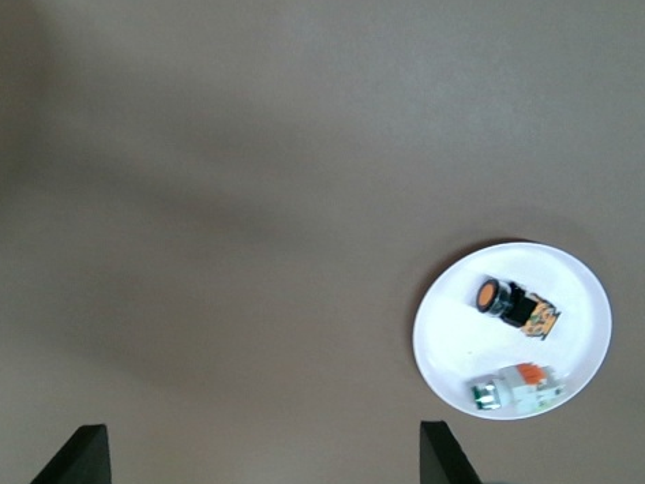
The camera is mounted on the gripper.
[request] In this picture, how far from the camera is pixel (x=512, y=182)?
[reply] Its depth is about 0.489 m.
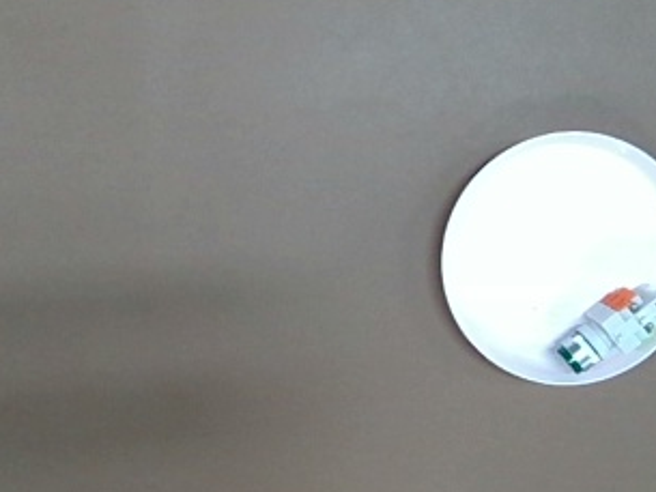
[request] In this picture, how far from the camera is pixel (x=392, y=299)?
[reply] Its depth is about 0.625 m.
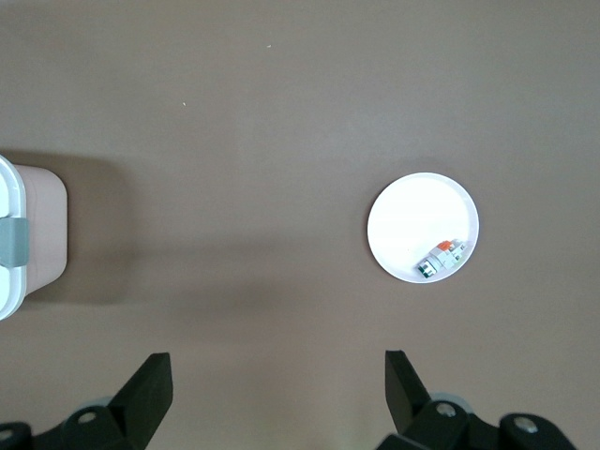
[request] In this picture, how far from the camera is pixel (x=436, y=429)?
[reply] Its depth is about 0.096 m.
